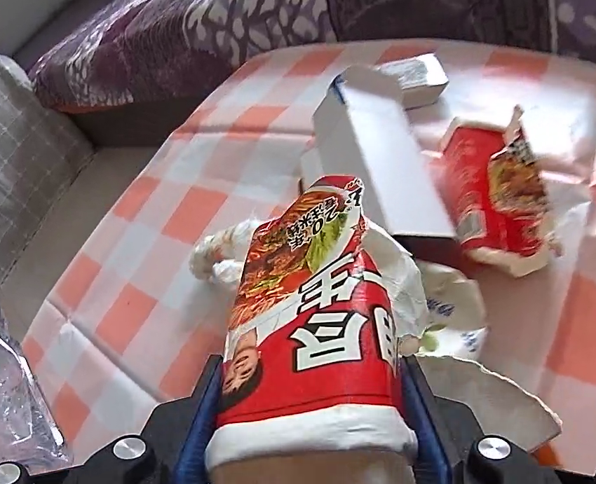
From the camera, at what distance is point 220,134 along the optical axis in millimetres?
445

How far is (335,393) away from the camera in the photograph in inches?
3.46

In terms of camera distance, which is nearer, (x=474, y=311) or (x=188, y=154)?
(x=474, y=311)

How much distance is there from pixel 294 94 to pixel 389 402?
0.396 meters

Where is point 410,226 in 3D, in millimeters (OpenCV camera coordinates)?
(57, -8, 214)

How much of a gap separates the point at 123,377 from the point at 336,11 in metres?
0.455

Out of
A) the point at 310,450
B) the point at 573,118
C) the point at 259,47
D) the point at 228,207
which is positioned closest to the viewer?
the point at 310,450

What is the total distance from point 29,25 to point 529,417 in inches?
74.91

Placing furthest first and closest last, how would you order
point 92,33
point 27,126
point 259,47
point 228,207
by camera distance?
1. point 27,126
2. point 92,33
3. point 259,47
4. point 228,207

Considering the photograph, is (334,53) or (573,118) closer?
(573,118)

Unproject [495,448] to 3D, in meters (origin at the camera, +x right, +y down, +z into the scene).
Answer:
(0.038, 0.039, 0.070)

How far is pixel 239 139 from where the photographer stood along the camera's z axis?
418 millimetres

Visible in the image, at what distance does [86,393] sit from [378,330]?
319 millimetres

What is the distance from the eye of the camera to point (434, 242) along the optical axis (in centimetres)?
21.8

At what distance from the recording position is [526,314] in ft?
0.687

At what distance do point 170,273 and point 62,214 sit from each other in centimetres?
105.2

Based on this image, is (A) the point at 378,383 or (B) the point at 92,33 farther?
(B) the point at 92,33

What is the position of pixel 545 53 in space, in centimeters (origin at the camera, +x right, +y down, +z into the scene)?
(23.3, -18.3, 33.5)

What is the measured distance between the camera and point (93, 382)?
1.078ft

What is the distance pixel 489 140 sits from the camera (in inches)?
9.21

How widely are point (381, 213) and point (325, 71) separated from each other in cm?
28.1

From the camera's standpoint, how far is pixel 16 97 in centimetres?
108.8

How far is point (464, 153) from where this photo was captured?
0.784ft
